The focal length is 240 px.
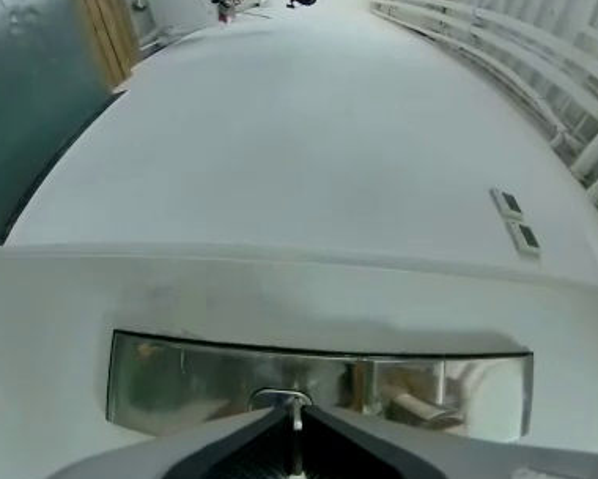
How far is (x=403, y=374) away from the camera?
4.77 inches

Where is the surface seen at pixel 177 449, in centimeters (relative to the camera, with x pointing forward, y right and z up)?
(5.0, -3.9, -6.5)

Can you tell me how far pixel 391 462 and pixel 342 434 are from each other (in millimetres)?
21

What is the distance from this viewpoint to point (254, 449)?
61 mm

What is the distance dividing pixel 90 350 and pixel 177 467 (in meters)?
0.131

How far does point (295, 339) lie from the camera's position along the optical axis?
5.14 inches

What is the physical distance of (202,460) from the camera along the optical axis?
47 millimetres

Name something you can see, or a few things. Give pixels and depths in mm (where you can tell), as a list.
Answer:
- thin metal key (293, 440): 80 mm
- round keyhole (284, 401)
- lock plate (441, 386)

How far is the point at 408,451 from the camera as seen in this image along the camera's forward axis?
0.051 meters

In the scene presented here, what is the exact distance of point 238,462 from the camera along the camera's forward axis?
0.053 meters

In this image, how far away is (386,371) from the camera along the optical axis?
12.1 cm

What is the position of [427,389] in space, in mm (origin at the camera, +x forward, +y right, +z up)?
(117, 81, -88)

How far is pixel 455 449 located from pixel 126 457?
0.344 ft

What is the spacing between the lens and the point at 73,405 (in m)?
0.096
